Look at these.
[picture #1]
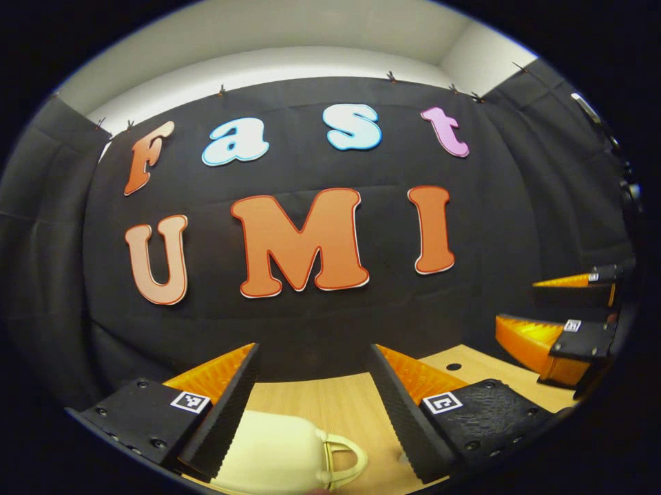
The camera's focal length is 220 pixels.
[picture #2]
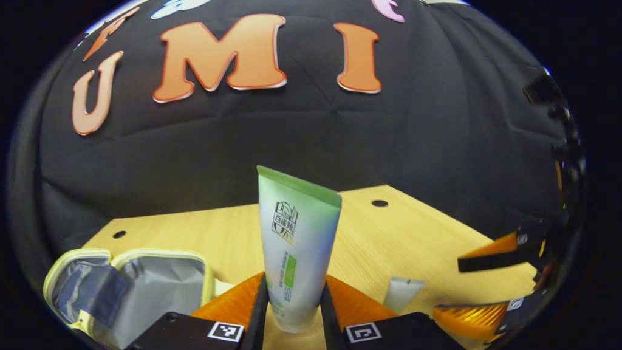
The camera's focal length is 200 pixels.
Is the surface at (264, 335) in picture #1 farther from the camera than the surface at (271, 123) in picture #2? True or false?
true
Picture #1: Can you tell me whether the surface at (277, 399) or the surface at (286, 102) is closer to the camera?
the surface at (277, 399)
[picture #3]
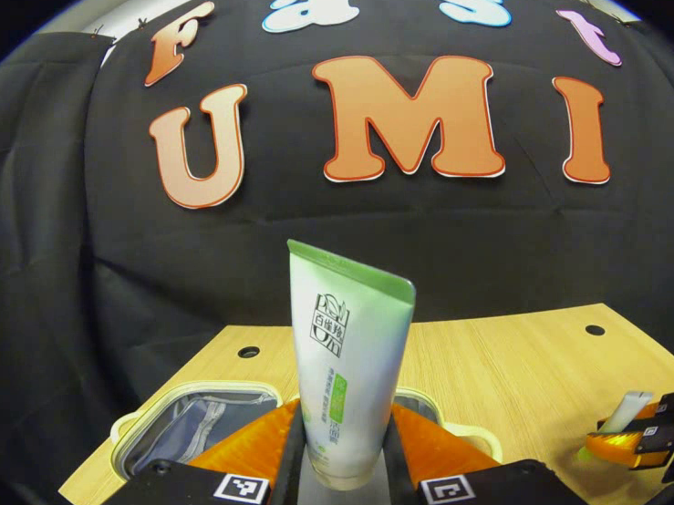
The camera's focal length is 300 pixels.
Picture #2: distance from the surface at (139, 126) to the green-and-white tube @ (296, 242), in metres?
about 0.649 m
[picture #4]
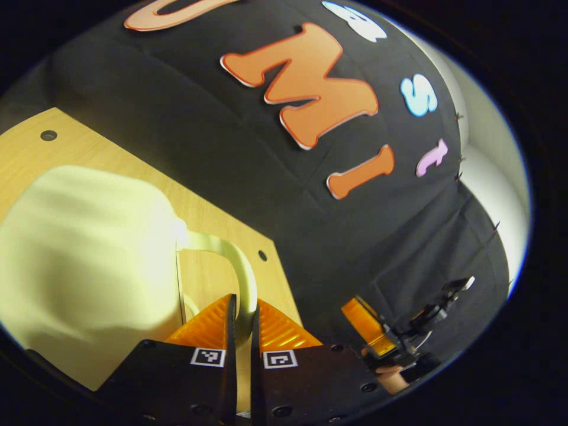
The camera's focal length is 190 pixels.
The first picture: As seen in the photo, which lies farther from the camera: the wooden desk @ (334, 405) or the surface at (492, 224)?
the surface at (492, 224)
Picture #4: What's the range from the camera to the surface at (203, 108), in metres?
about 0.397 m
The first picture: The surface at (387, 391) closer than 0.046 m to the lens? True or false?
false
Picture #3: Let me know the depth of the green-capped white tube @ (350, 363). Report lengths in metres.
about 0.084 m
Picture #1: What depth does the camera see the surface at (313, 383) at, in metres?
about 0.672 m
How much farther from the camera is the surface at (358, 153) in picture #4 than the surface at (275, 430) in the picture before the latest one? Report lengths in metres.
0.508 m
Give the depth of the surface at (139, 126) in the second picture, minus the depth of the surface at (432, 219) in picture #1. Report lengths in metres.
-0.318 m
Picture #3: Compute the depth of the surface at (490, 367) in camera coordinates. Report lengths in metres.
about 0.492 m
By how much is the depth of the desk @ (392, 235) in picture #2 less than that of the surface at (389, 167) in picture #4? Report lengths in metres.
0.240 m
